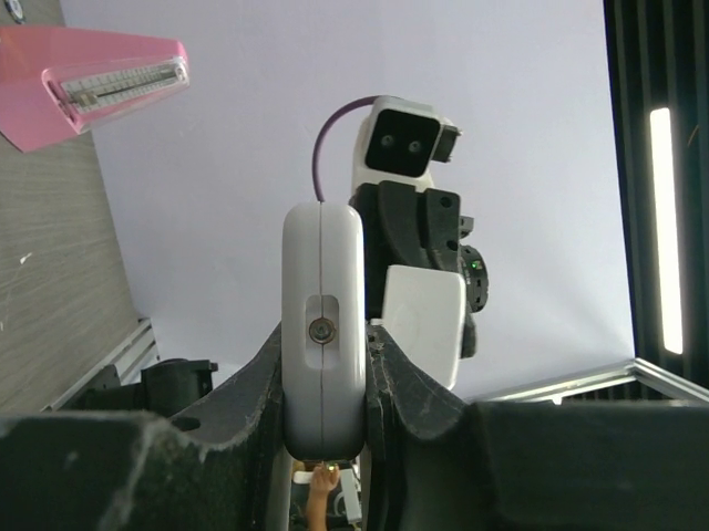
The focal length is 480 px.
Camera-to-point at (298, 93) range? Answer in a sentence.
Answer: The point at (298, 93) lies at roughly 822 mm from the camera.
How far is the point at (103, 122) from where the picture was taken? Answer in a sentence.
Answer: The camera sees the point at (103, 122) at a depth of 542 mm.
camera to the remote at (324, 299) distance pls
Answer in a sentence.
Answer: The z-distance from the camera to the remote at (324, 299) is 97 mm.
